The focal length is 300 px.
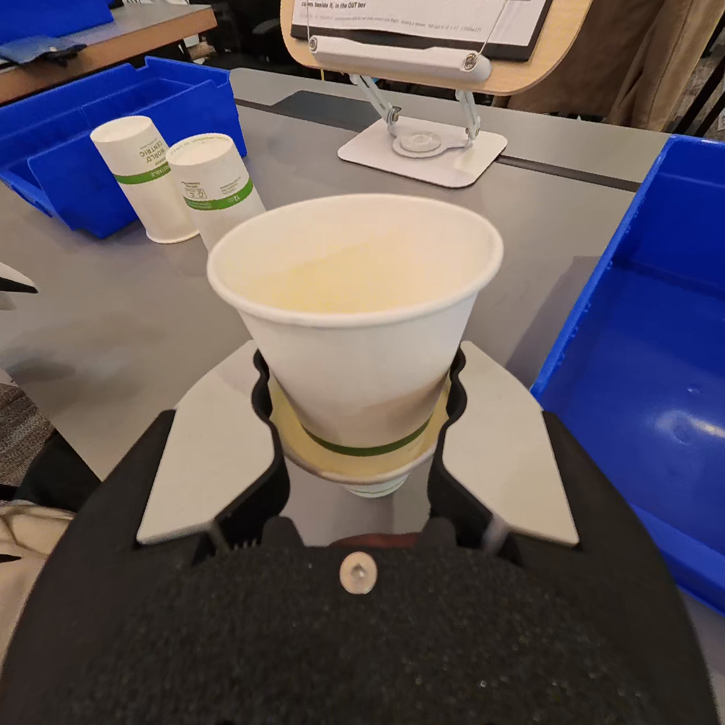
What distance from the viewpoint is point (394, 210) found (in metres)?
0.122

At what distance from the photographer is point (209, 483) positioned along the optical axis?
6.7cm

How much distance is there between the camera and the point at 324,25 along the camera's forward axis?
0.349 meters

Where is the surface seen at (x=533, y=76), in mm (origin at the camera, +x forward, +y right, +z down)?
(281, 158, -265)

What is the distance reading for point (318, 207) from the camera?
0.406 ft

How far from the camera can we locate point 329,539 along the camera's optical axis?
0.654ft

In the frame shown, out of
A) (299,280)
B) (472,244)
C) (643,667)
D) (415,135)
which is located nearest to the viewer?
(643,667)

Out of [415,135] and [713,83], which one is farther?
[713,83]

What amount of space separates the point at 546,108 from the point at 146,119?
1.641 metres

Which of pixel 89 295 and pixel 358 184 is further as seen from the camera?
pixel 358 184

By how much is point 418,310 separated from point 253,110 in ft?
2.531

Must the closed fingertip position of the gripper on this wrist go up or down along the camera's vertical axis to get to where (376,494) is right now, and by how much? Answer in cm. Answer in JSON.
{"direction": "down", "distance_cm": 9.6}

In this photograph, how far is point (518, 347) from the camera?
0.268 m

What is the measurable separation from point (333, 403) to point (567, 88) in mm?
1793

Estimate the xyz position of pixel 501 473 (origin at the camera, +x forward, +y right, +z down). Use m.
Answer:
(0.070, 0.032, 0.025)

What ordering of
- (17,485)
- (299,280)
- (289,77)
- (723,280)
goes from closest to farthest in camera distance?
(299,280) < (723,280) < (289,77) < (17,485)

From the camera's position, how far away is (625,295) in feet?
0.944

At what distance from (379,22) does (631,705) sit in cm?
48.7

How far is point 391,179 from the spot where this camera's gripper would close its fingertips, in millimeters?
387

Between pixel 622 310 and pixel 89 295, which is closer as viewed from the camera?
pixel 622 310

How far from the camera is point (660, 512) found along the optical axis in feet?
0.630

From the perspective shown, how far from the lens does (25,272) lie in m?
0.379

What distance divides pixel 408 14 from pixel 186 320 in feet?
1.253

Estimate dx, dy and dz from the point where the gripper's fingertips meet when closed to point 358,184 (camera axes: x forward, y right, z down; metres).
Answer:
(0.290, -0.006, -0.244)

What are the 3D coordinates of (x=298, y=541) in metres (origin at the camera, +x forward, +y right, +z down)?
(0.057, -0.012, 0.034)

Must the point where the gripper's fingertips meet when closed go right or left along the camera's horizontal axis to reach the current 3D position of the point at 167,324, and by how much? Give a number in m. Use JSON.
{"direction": "left", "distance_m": 0.200}

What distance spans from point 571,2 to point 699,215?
20.9cm
